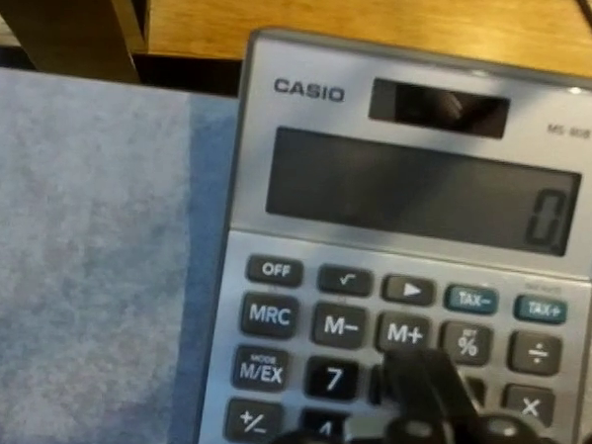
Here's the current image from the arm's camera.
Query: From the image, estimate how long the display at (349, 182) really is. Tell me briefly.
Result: Best guess, 3.2 inches.
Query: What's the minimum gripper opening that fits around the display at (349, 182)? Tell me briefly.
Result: Roughly 0.9 inches.
